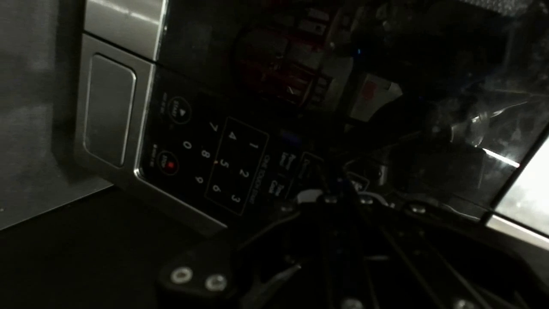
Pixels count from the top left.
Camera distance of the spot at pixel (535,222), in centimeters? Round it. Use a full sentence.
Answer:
The spot at pixel (535,222) sits 14 centimeters from the camera.
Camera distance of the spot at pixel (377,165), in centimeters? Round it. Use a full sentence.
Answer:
The spot at pixel (377,165) sits 16 centimeters from the camera.
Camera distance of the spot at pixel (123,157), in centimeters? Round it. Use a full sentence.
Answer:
The spot at pixel (123,157) sits 22 centimeters from the camera.
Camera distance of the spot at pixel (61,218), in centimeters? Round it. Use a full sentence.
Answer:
The spot at pixel (61,218) sits 28 centimeters from the camera.
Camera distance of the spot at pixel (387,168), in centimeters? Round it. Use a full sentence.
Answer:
The spot at pixel (387,168) sits 16 centimeters from the camera.
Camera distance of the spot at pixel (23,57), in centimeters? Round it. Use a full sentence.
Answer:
The spot at pixel (23,57) sits 20 centimeters from the camera.
